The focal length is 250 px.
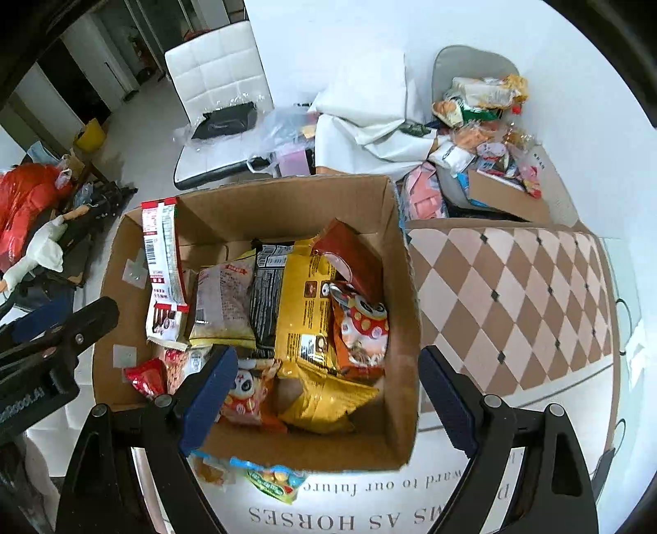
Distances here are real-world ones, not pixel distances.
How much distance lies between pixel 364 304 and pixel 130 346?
1.022 feet

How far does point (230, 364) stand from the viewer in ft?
0.33

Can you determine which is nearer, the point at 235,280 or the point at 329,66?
the point at 235,280

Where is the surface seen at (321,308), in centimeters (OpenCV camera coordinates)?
(-0.4, 2.9, 25.2)

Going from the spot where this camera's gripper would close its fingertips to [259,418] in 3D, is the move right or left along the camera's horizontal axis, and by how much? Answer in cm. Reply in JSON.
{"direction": "left", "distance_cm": 7.0}

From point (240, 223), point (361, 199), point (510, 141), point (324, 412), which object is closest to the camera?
point (324, 412)

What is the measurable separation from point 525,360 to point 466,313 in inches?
4.82

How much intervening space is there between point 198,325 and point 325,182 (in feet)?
0.67

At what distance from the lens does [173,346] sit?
10.82 inches

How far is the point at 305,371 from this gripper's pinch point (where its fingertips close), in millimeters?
121

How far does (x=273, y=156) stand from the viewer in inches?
29.87

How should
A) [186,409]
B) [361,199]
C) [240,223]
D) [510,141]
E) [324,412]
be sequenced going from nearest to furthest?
[186,409] < [324,412] < [361,199] < [240,223] < [510,141]

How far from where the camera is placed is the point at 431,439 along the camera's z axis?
0.807ft

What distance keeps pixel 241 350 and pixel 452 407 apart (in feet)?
0.78

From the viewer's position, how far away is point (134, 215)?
0.856 ft

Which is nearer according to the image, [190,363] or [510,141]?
[190,363]

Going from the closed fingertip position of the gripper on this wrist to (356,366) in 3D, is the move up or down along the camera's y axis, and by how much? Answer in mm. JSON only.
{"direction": "down", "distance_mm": 47}

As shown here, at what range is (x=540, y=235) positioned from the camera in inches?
12.13

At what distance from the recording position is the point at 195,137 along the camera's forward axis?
2.807 feet

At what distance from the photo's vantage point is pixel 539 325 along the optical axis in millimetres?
270

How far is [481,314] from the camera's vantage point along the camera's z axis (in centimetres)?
28.6

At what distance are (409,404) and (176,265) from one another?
0.28 metres

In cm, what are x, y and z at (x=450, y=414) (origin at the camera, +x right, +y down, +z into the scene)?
(4.4, 4.7, 7.2)

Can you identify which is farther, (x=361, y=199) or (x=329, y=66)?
(x=329, y=66)

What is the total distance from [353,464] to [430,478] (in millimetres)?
171

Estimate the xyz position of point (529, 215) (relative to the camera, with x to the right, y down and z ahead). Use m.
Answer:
(0.659, -0.207, 0.604)

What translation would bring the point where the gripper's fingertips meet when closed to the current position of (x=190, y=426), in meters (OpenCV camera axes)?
(-0.044, 0.010, -0.067)
